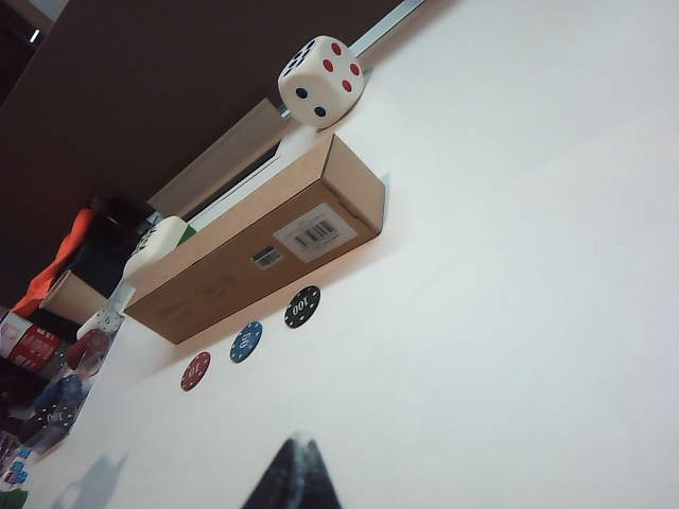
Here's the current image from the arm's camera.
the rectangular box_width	9.2 centimetres
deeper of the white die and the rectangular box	The white die
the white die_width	11.1 centimetres
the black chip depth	38.4 centimetres
